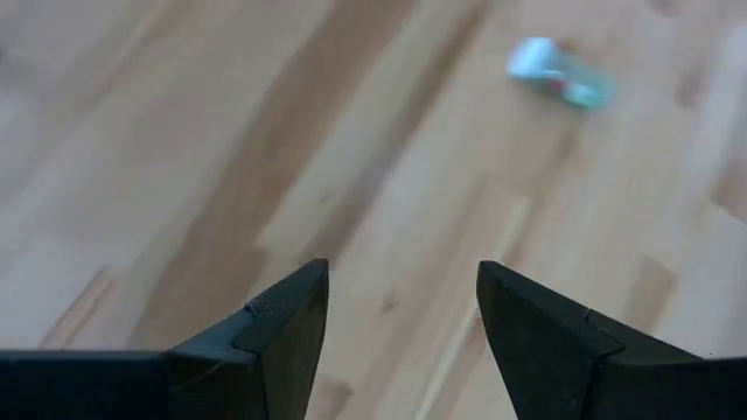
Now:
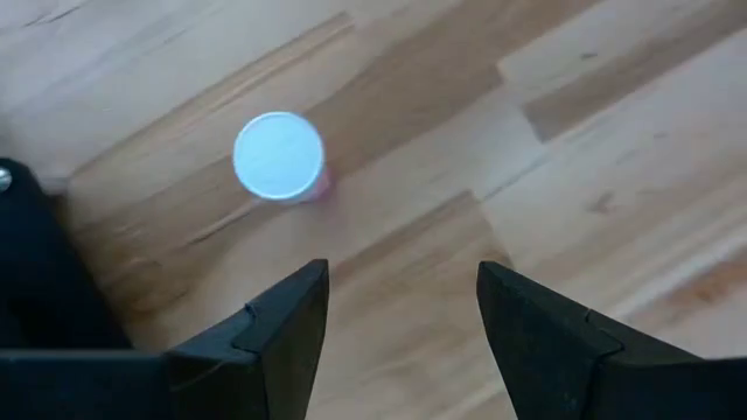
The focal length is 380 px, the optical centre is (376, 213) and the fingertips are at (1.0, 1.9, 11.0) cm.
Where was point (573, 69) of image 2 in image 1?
[318, 214]
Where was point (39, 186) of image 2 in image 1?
out of view
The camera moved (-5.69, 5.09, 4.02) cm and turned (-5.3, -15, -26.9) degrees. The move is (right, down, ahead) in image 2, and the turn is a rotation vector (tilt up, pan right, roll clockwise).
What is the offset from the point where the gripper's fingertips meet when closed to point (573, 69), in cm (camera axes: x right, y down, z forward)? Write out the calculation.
Same point in image 1: (318, 214)
Lens distortion: small
Corrected for the turn = (318, 214) rotated by (5.3, 15, 26.9) degrees = (429, 177)
Disparity in x = 429 − 573 = -144 px
Pixels from centre = 429 − 376 = 53 px
Depth = (focal length × move right − pixels from centre × move ahead) / disparity = (380 × (-5.69) − 53 × 4.02) / (-144) = (-2162.2 − 213.06) / (-144) = -2375.26 / (-144) = 16.5 cm
Right of the camera ≈ 8.7 cm
Down from the camera ≈ -6.3 cm
Offset = (right, down, depth) − fingertips = (8.7, -6.3, 16.5) − (1.0, 1.9, 11.0) = (7.7, -8.2, 5.5) cm
Would the fingertips close on that exact spot? no
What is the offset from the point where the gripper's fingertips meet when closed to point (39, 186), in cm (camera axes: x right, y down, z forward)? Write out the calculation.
Same point in image 1: out of view, so can't triangulate
Estimated depth ≈ 15.5 cm
Right of the camera ≈ -14.0 cm
Down from the camera ≈ -1.1 cm
Offset = (right, down, depth) − fingertips = (-14.0, -1.1, 15.5) − (1.0, 1.9, 11.0) = (-15.0, -3.0, 4.5) cm
Would the fingertips close on that exact spot? no
